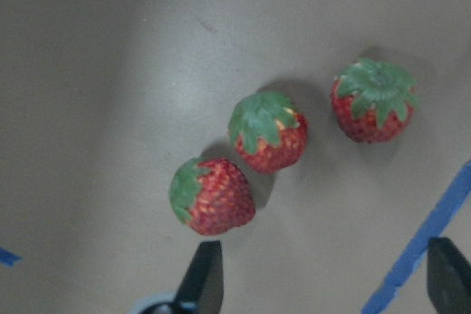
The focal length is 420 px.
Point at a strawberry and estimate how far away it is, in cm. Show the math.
Location: (210, 196)
Endpoints: (173, 209), (247, 180)
Apparent size = √((247 − 173)² + (209 − 180)²) = 79 px
Real size ≈ 3.3 cm
Depth = focal length × real size ÷ apparent size = 420 × 3.3 ÷ 79 = 17.5 cm
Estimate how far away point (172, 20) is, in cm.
17.4
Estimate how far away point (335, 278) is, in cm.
20.4
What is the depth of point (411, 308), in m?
0.205
